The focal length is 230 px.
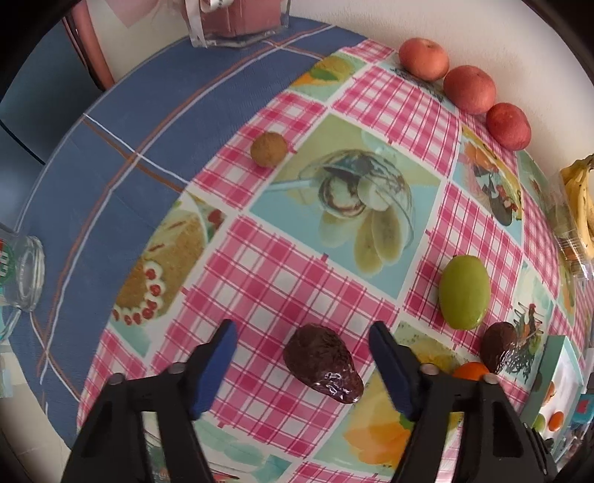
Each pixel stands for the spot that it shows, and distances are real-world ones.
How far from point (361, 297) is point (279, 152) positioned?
0.348 ft

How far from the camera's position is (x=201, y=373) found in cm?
6.8

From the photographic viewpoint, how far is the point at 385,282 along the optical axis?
14.1cm

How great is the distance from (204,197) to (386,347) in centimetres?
14.1

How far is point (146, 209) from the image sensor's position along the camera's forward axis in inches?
5.40

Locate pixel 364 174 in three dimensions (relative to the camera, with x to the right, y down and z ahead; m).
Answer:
(0.047, -0.065, 0.156)

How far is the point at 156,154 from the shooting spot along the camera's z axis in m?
0.147

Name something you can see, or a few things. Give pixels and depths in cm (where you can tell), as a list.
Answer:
- small brown fruit [269, 150]: 13.2 cm
- glass mug [22, 271]
- small dark wrinkled avocado [322, 362]: 10.1 cm

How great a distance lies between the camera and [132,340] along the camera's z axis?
4.62 inches

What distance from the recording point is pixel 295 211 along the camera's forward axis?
0.145 meters

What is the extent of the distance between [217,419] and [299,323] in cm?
8.5

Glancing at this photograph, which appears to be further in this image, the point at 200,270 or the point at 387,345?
the point at 200,270

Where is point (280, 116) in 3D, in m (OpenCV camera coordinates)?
(-0.017, -0.121, 0.162)

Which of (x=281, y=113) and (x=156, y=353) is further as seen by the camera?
(x=281, y=113)

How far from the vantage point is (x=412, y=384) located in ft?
0.209

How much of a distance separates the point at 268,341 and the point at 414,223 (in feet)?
0.423

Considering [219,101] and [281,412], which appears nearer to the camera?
[281,412]

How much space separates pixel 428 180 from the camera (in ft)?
0.521
